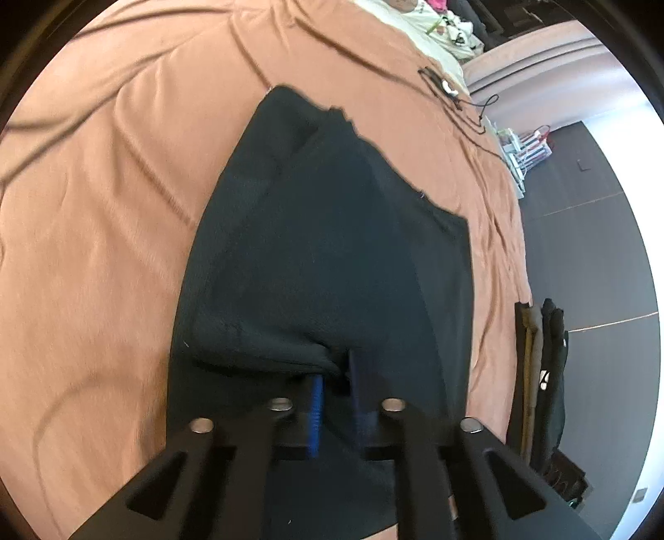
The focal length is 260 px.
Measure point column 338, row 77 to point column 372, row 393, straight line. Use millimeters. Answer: 307
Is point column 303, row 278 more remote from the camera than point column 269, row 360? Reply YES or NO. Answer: YES.
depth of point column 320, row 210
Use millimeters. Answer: 142
